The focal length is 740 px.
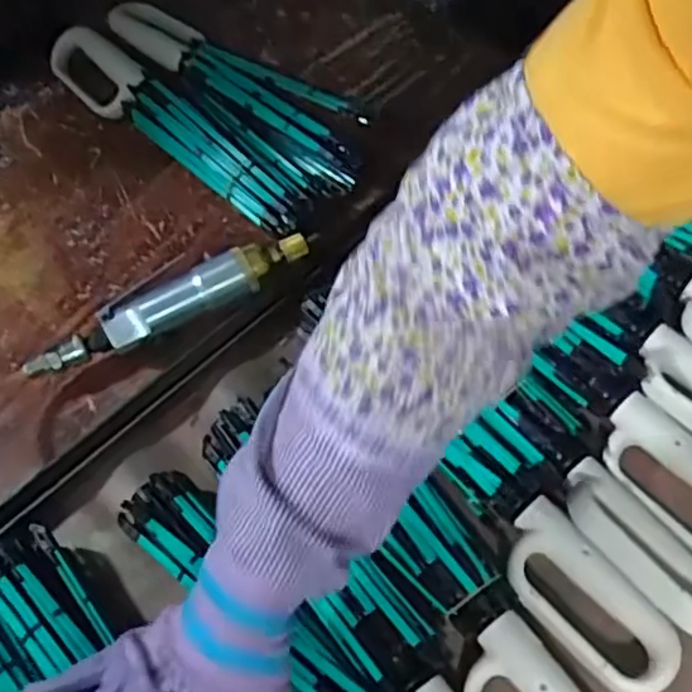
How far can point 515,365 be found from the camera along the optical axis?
35.8 cm

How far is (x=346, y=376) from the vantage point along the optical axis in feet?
1.126

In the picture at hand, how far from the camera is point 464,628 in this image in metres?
0.465

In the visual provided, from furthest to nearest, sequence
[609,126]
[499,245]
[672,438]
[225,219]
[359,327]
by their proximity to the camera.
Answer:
[225,219] > [672,438] > [359,327] > [499,245] > [609,126]

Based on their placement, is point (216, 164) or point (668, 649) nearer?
point (668, 649)

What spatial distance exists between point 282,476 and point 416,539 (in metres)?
0.152

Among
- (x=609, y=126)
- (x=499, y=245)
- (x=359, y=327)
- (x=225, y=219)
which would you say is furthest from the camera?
(x=225, y=219)

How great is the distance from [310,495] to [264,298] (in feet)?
0.877

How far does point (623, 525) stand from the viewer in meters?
0.470

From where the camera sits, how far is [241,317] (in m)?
0.597

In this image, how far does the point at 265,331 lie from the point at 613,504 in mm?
285

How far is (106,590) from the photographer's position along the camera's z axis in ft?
1.686

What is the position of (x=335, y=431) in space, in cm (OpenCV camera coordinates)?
(-0.5, 4.1, 35.3)

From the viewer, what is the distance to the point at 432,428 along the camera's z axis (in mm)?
351

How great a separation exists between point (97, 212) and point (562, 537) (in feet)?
1.607

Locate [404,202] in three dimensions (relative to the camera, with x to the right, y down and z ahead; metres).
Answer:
(0.025, -0.061, 0.315)

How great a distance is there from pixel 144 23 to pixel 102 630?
592 millimetres

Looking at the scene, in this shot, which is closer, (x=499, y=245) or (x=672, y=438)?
(x=499, y=245)

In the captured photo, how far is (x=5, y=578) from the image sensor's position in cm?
47.4

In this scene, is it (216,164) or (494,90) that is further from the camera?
(216,164)

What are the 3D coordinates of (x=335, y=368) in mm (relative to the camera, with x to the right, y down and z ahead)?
(-5, 10, 347)

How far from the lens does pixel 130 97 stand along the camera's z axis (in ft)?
2.265

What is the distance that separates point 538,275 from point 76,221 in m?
0.507
